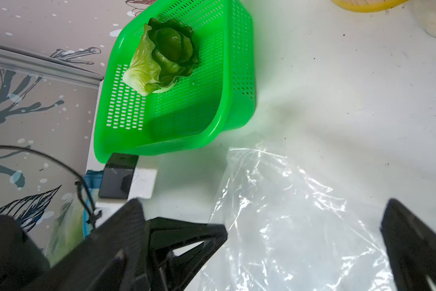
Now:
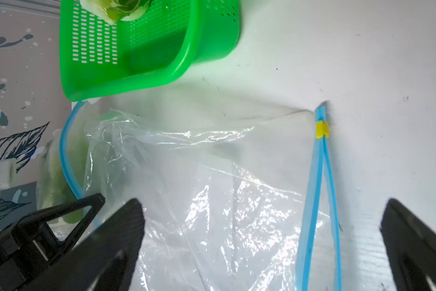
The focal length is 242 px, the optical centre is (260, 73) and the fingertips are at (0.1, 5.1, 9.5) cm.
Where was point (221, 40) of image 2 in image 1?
[242, 112]
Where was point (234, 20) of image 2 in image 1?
[251, 97]
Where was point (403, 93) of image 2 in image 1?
[384, 160]
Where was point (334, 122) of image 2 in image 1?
[335, 183]
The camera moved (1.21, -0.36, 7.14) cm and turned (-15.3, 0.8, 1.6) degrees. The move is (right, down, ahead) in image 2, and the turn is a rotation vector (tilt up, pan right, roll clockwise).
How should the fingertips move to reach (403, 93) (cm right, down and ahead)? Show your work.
In image 1: (384, 160)
Lens distortion: small
Without the rotation = (384, 160) rotated by (15.3, -0.8, -1.6) degrees = (375, 88)
Disparity in x = 375 - 403 = -28 px
Pixels from centre = 375 - 260 = 115 px
Depth = (focal length · move right - pixels from centre · move ahead) / disparity = (242 · 1.21 - 115 · 7.14) / (-28) = (292.82 - 821.1) / (-28) = -528.28 / (-28) = 18.9 cm
Right of the camera = (x - centre x) · depth / focal length = (403 - 260) · 18.9 / 242 = 11.2 cm
Down from the camera = (y - centre y) · depth / focal length = (93 - 73) · 18.9 / 242 = 1.6 cm
Offset = (right, down, depth) - fingertips = (11.2, 1.6, 18.9) - (0.1, 5.1, 9.5) = (11.1, -3.5, 9.4) cm
If I closed now, would that point be between the fingertips? no
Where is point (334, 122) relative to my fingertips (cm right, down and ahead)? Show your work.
In image 1: (335, 183)
Lens distortion: small, but non-square pixels can throw off triangulation
Estimated depth ≈ 22.7 cm
Right of the camera ≈ 7.0 cm
Down from the camera ≈ 4.3 cm
Offset = (right, down, depth) - fingertips = (7.0, 4.3, 22.7) - (0.1, 5.1, 9.5) = (6.9, -0.8, 13.2) cm
If I closed now, would that point be between the fingertips? no
